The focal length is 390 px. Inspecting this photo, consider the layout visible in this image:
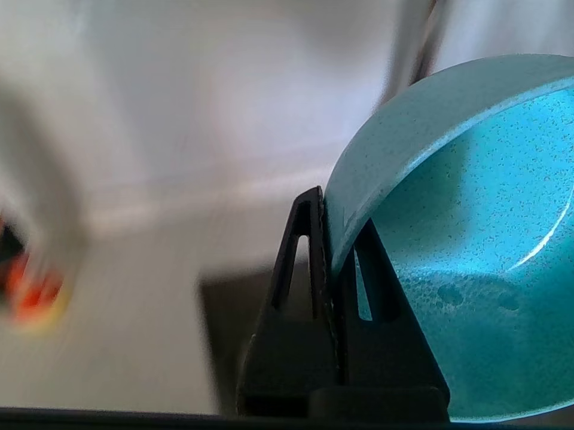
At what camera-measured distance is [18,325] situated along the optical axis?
15.43 inches

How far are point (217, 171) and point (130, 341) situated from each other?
0.714 feet

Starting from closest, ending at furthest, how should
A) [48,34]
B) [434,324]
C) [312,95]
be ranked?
[434,324]
[48,34]
[312,95]

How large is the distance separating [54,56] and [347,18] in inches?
11.07

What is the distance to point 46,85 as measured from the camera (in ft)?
1.177

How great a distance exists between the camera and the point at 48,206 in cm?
44.7

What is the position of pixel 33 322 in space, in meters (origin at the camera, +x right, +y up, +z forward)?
(-0.252, -0.107, 0.380)

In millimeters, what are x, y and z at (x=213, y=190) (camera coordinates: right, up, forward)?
(-93, 31, 492)

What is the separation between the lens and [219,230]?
47.5cm

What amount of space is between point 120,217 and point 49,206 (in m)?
0.078

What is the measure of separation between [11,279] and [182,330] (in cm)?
15.7

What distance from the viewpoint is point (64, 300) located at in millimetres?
403

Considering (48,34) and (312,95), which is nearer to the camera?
(48,34)

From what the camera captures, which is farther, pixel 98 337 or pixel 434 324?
pixel 98 337

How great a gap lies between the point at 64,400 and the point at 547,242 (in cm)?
38.7

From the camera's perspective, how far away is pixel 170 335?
380 millimetres

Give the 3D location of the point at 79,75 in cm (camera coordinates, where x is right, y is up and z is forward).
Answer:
(-19.4, 13.0, 36.1)

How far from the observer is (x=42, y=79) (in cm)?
35.5

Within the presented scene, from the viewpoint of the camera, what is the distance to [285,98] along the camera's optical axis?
0.441 meters

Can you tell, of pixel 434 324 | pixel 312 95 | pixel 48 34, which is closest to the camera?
pixel 434 324

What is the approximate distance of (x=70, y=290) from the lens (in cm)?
42.0

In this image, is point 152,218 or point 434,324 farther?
point 152,218

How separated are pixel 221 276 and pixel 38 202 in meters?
0.227
